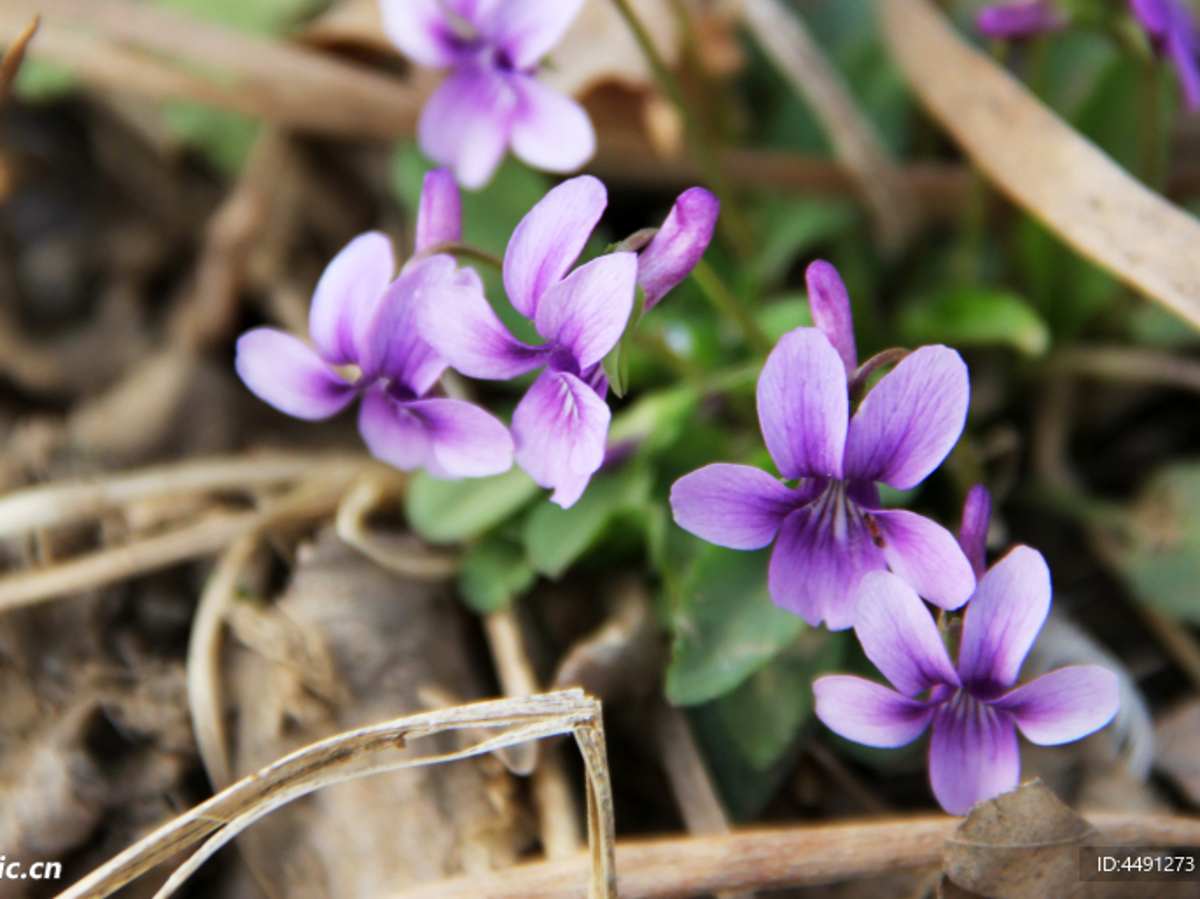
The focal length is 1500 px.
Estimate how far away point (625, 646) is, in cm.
10.0
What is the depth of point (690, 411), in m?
0.10
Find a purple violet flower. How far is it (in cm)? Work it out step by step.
Position in the image: (562, 324)
Opposite edges: (551, 497), (555, 188)
Size in the image = sqrt((555 - 551)^2 + (497 - 188)^2) = 309 px
Real size: about 1.7 cm
Depth = focal length * real size / size in the image = 1500 * 1.7 / 309 = 8.3 cm
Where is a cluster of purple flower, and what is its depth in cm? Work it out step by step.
Position in the image: (894, 557)
Opposite edges: (777, 348), (1018, 777)
Size in the image = sqrt((1018 - 777)^2 + (777 - 348)^2) = 492 px
Real size: about 2.6 cm
Depth = focal length * real size / size in the image = 1500 * 2.6 / 492 = 7.9 cm
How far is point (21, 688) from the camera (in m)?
0.10
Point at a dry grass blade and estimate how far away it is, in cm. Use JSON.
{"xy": [88, 504], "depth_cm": 10.5}
